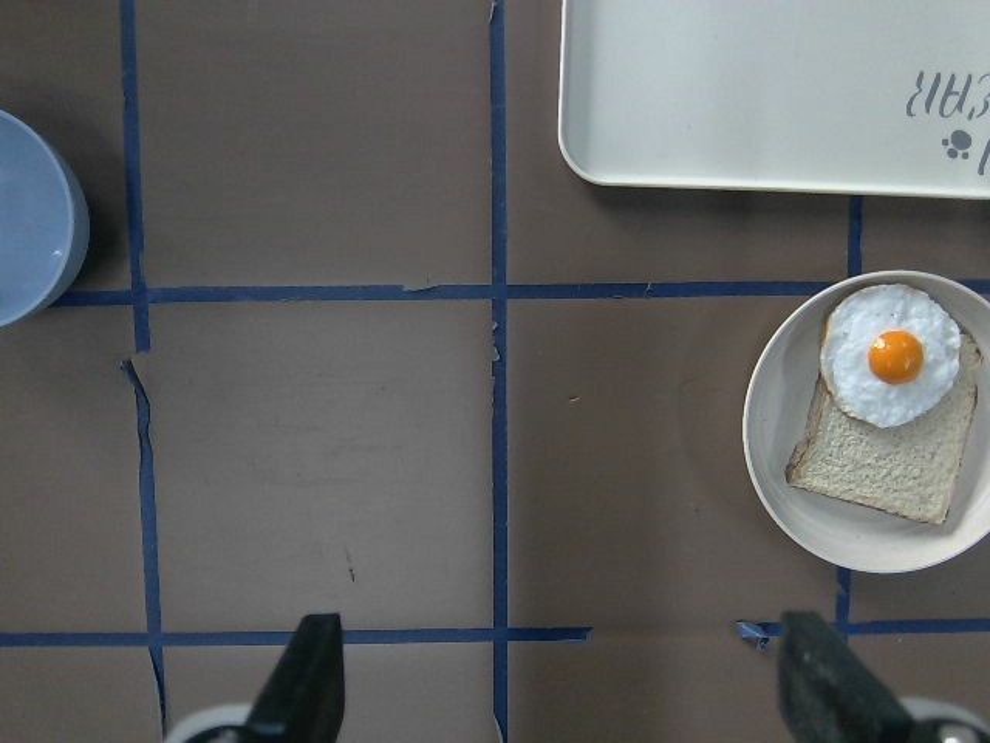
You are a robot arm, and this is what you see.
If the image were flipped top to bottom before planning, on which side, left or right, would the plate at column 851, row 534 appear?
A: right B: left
A
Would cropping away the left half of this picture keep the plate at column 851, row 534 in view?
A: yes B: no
A
